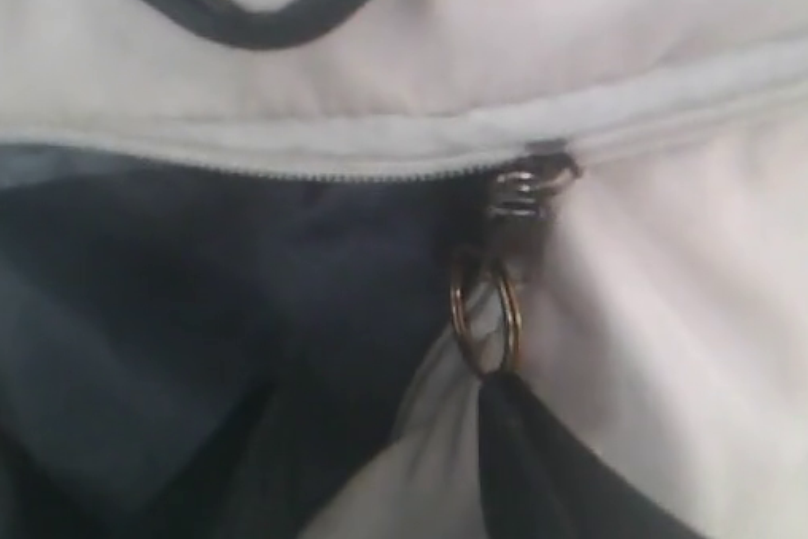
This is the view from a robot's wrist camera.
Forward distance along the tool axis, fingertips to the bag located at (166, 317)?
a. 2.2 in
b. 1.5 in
b
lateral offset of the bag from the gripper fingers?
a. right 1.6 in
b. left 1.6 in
b
